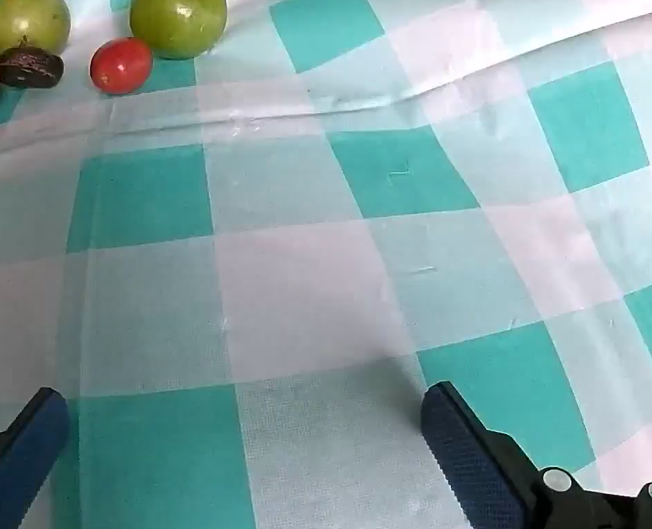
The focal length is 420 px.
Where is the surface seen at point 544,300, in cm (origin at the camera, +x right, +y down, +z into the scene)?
(8.8, 1.3, 15.2)

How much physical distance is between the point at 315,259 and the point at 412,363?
0.049m

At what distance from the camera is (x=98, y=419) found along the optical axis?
10.3 centimetres

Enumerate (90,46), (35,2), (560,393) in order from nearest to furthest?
(560,393), (35,2), (90,46)

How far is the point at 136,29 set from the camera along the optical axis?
203 mm

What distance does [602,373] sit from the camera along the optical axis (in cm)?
13.6

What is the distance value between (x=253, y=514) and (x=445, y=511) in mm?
54

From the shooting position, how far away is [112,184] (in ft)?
0.519

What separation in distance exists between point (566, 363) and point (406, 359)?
0.066 meters

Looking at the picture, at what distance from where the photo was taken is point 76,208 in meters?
0.148

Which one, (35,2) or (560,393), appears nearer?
(560,393)

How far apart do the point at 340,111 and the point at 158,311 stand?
5.40 inches

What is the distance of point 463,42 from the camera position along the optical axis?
7.61 inches

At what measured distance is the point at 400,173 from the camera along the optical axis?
0.183 meters

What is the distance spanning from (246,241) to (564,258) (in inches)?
5.38

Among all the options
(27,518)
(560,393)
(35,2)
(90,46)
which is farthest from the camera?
(90,46)

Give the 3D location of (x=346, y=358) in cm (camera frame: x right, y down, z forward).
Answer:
(0.7, 2.8, 12.7)

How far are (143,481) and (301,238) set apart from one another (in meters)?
0.098

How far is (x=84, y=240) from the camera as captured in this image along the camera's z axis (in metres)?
0.139

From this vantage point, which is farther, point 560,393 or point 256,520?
point 560,393

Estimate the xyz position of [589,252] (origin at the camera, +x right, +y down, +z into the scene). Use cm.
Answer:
(12.5, -0.6, 17.2)

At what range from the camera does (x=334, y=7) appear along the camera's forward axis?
213mm

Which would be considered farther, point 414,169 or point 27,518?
point 414,169
